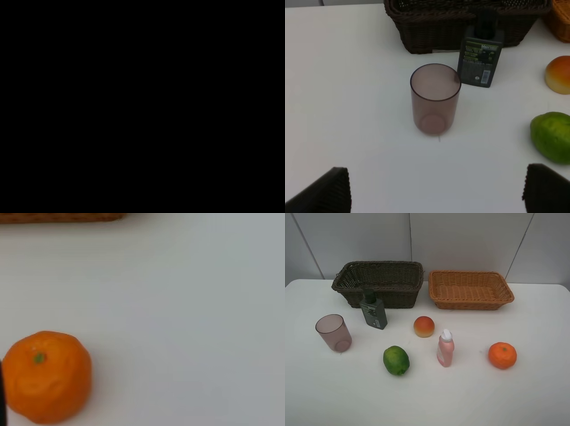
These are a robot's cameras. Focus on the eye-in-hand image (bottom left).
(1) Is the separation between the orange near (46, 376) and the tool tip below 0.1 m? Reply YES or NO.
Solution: NO
